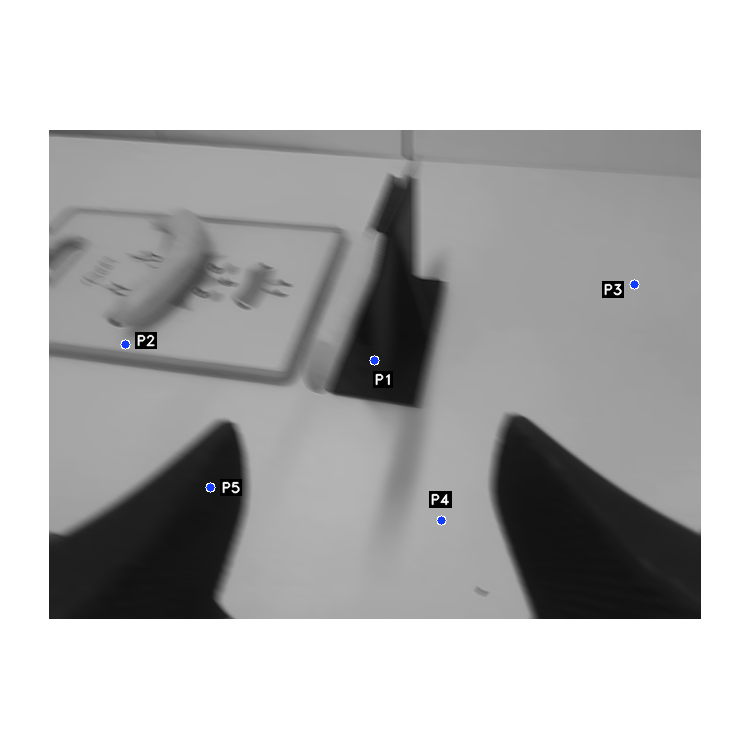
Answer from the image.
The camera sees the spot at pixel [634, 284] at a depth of 49.0 cm.
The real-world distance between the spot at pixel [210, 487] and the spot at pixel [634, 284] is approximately 49.3 cm.
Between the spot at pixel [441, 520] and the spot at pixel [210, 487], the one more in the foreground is the spot at pixel [210, 487].
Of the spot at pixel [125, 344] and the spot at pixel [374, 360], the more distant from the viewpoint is the spot at pixel [125, 344].
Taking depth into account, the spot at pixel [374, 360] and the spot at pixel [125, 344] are 25.3 cm apart.
